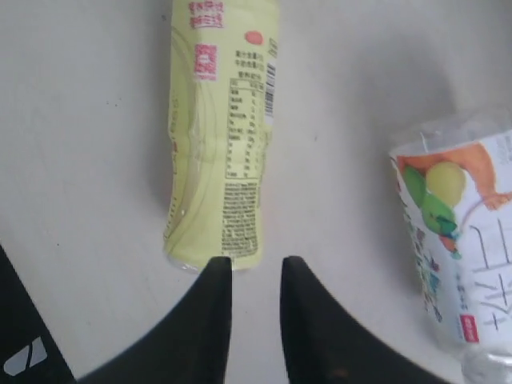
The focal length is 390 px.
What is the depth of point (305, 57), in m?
0.273
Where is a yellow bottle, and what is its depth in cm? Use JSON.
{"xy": [217, 144], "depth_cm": 21.6}
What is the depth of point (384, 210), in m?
0.280
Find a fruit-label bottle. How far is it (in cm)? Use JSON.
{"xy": [452, 241], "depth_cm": 22.0}
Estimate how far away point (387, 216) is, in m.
0.281
